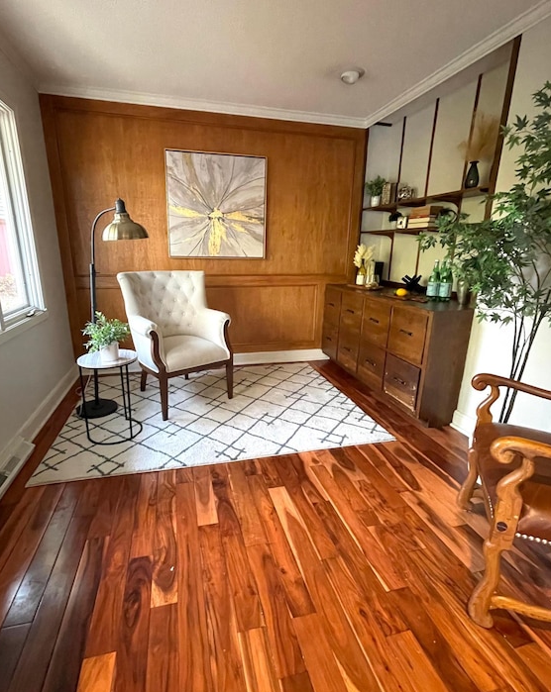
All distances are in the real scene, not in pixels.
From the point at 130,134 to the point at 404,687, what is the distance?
402 cm

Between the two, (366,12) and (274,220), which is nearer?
(366,12)

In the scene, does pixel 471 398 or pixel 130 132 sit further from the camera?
pixel 130 132

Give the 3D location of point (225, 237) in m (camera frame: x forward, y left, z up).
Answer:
(3.67, 0.51, 1.07)

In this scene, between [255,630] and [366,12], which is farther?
[366,12]

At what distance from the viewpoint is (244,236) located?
372 cm

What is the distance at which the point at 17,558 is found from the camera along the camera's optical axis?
4.56ft

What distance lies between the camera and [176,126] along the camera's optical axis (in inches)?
133

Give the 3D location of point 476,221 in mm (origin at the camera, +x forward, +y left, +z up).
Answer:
(2793, -1468, 906)

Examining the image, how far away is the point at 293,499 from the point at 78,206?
314 cm

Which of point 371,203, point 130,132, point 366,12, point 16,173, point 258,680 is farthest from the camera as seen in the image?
point 371,203

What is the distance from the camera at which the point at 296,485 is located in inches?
75.8

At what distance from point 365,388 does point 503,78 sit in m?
2.36

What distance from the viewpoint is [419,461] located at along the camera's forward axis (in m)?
2.20

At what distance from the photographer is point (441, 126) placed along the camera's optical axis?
10.1ft

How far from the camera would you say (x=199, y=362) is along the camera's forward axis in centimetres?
275

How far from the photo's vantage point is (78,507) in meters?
1.69

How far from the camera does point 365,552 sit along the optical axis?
59.0 inches

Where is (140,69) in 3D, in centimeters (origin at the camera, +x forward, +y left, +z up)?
(277, 101, 204)

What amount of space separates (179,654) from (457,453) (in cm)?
192

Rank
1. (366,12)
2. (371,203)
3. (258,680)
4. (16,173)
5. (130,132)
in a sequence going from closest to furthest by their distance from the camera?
(258,680) → (366,12) → (16,173) → (130,132) → (371,203)

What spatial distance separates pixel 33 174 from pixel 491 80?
333cm

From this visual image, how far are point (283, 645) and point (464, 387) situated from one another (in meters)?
2.10
